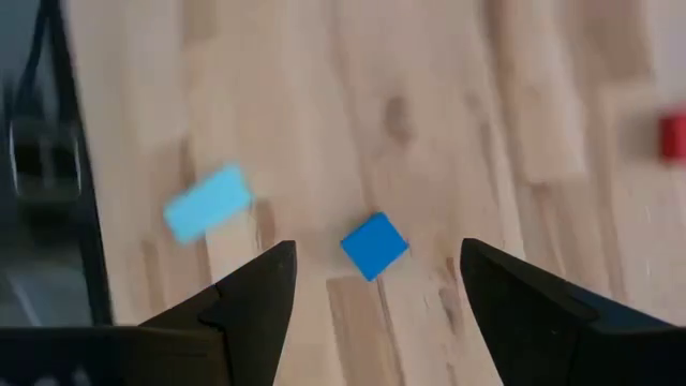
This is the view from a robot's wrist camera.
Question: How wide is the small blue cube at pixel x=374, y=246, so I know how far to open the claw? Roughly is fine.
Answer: 4 centimeters

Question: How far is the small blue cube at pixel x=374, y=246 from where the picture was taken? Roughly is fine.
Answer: 23 centimeters

